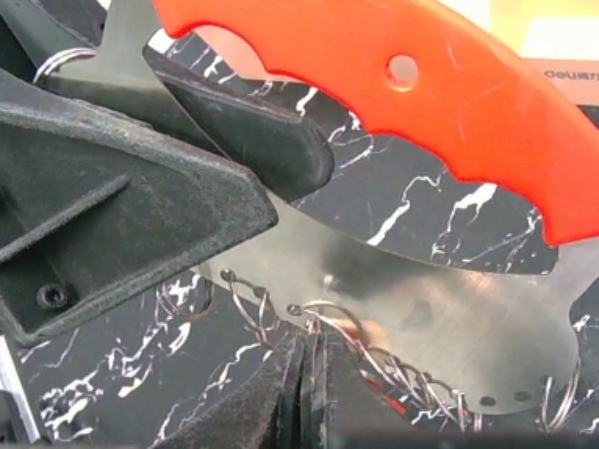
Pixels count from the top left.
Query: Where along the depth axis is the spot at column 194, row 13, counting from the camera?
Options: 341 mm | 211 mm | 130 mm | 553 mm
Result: 130 mm
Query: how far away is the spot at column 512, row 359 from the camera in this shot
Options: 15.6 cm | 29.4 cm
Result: 15.6 cm
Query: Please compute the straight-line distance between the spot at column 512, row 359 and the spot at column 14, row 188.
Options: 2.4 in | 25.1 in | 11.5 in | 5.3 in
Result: 5.3 in
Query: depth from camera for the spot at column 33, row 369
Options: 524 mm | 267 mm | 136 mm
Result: 524 mm
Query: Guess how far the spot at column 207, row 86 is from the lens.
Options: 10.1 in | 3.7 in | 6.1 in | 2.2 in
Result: 6.1 in
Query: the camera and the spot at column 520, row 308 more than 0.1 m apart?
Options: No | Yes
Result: Yes
